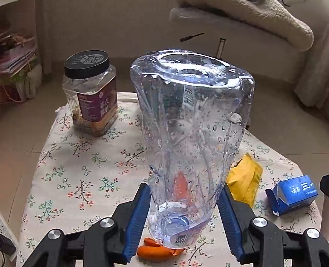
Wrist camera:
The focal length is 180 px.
Question: The orange wrapper at (157, 250) is how far from the camera? Roughly is fine.
Answer: 0.22 meters

Question: distance camera pixel (46, 42)
Roughly is fine.
Answer: 0.91 meters

Question: Can you tell how far the yellow wrapper at (244, 179) is from the camera? Roughly is fine.
Answer: 0.33 meters

Question: Tell me whether pixel (225, 2) is closer to the camera than pixel (101, 198).
Answer: No

